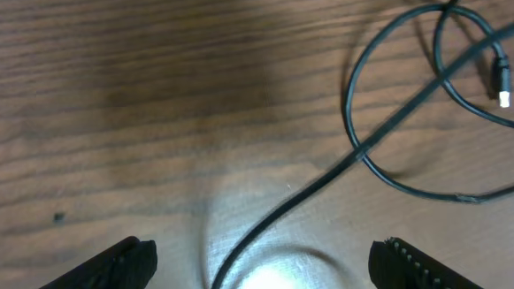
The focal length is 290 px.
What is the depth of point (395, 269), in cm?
8.6
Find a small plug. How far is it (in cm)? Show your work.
Pixel: (502, 68)
Edges: (501, 57), (501, 107)
Apparent size = 107 - 57 = 50 px
True size ≈ 3.5 cm
Distance = focal length * true size / apparent size = 290 * 3.5 / 50 = 20.3 cm
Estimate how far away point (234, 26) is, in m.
0.168
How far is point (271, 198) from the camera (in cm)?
17.7
